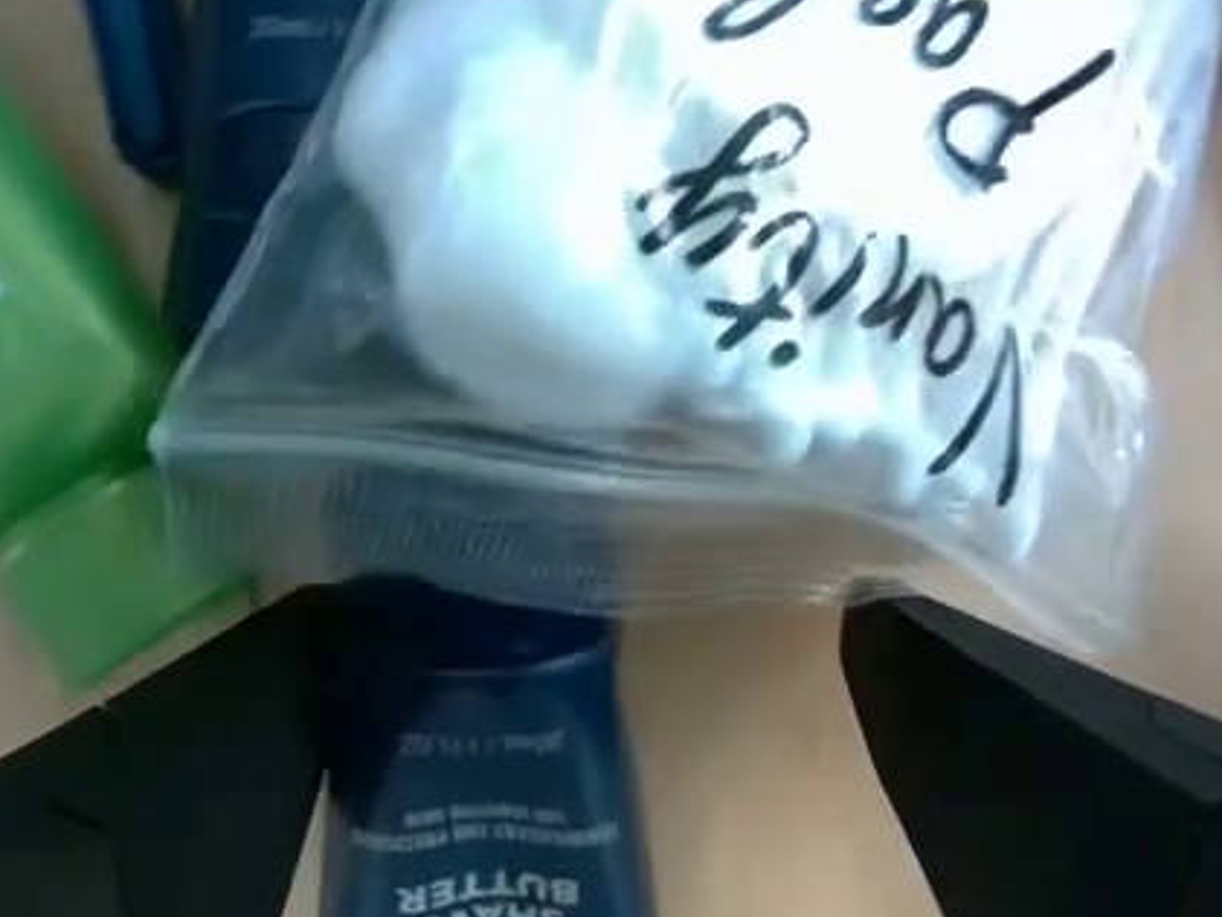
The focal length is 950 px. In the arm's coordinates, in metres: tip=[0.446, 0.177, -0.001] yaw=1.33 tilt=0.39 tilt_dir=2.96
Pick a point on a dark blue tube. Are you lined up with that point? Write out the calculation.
Dark blue tube: pixel (471, 813)
Going straight down, the gripper lands at: (616, 635)
Error right in the picture ≈ -0.014 m
Error up in the picture ≈ -0.013 m
Picture right, in the arm's axes = (cos(yaw), sin(yaw)) = (cos(1.33), sin(1.33)) = (0.238, 0.971)
Picture up, in the arm's axes = (-sin(yaw), cos(yaw)) = (-0.971, 0.238)
Move = error right × picture right + error up × picture up = -0.014 × (0.238, 0.971) + (-0.013) × (-0.971, 0.238) = (0.009, -0.017) m
Goal = tip + move = (0.446, 0.177) + (0.009, -0.017) = (0.455, 0.160) m
Length of the move = √(0.009² + (-0.017)²) = 0.019 m
Lined up (within 0.02 m)? 0.019 < 0.02, so yes
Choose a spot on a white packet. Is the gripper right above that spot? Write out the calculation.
White packet: pixel (761, 277)
Going straight down, the gripper lands at: (616, 635)
Error right in the picture ≈ 0.009 m
Error up in the picture ≈ 0.033 m
Picture right, in the arm's axes = (cos(yaw), sin(yaw)) = (cos(1.33), sin(1.33)) = (0.238, 0.971)
Picture up, in the arm's axes = (-sin(yaw), cos(yaw)) = (-0.971, 0.238)
Move = error right × picture right + error up × picture up = 0.009 × (0.238, 0.971) + 0.033 × (-0.971, 0.238) = (-0.030, 0.017) m
Goal = tip + move = (0.446, 0.177) + (-0.030, 0.017) = (0.416, 0.194) m
Length of the move = √((-0.030)² + 0.017²) = 0.034 m
Lined up (within 0.02 m)? 0.034 ≥ 0.02, so no
